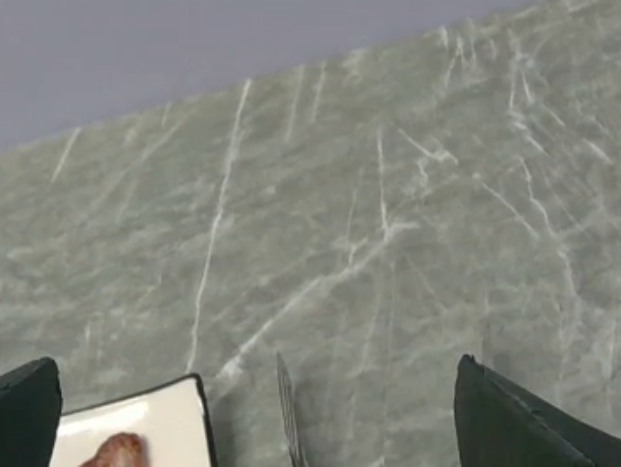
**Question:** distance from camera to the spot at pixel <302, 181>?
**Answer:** 19.4 in

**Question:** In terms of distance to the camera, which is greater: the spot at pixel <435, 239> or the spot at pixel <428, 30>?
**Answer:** the spot at pixel <428, 30>

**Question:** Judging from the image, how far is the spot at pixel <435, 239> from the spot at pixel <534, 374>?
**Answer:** 4.3 in

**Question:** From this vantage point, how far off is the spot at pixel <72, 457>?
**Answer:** 14.5 in

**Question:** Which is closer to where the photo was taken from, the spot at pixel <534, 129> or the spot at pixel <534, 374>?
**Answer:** the spot at pixel <534, 374>

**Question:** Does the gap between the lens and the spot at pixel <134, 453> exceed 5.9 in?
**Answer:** yes

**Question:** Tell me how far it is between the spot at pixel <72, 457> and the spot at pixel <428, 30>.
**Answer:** 16.6 in

